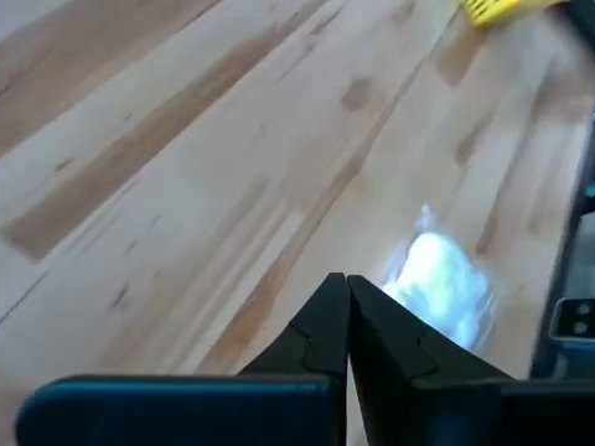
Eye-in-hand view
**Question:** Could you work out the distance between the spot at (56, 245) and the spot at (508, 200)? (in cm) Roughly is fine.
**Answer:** 36 cm

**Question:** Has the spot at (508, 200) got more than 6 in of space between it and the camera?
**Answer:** yes

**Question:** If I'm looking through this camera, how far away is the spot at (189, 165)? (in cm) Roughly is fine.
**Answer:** 22 cm

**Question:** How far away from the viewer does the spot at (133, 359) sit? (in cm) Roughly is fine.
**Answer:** 19 cm

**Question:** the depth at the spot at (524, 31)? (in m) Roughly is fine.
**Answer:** 0.47 m

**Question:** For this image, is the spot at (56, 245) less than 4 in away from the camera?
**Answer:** no

